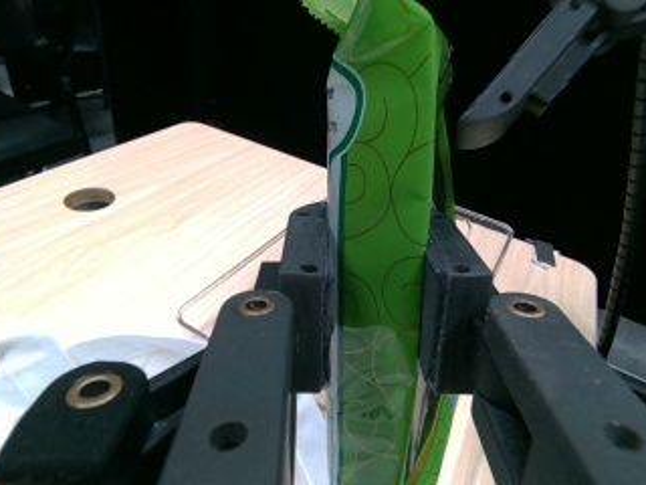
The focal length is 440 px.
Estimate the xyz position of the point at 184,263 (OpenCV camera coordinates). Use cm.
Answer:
(-12.8, 2.0, 41.3)

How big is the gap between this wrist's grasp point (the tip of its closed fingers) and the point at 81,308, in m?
0.321

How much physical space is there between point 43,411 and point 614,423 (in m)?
0.069

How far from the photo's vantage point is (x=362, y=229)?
0.282 feet

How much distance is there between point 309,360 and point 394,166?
0.040 meters

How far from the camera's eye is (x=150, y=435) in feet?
0.204

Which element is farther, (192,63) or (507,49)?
(192,63)

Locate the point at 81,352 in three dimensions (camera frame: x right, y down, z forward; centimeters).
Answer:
(-11.1, 5.1, 20.5)

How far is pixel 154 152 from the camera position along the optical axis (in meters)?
0.583

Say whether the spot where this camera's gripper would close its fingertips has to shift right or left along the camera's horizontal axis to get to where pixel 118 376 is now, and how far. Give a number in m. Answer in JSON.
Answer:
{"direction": "left", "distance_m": 0.043}

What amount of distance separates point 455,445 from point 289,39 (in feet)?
3.794

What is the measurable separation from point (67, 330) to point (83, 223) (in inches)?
5.71

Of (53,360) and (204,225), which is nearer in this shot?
(53,360)

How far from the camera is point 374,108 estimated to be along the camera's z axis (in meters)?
0.080

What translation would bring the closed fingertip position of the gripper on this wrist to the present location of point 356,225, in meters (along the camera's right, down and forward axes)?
(-0.007, -0.005, -0.025)

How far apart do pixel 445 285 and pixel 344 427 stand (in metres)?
0.042

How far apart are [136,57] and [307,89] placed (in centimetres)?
57.2

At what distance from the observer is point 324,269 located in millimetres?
84

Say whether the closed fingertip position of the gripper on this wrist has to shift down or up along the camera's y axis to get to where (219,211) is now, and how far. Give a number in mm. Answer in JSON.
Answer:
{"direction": "up", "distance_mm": 37}

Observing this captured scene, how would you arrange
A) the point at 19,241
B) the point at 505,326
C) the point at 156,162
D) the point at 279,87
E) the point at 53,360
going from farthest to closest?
1. the point at 279,87
2. the point at 156,162
3. the point at 19,241
4. the point at 53,360
5. the point at 505,326

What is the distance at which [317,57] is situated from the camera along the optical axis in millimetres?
1172

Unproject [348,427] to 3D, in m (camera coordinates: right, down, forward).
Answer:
(0.006, 0.041, 0.097)

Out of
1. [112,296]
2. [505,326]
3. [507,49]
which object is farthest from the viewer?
[507,49]

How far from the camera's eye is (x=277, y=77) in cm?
128.1

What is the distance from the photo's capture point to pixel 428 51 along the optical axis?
0.078 meters

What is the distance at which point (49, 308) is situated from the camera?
1.146ft

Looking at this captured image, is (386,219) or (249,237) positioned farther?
(249,237)
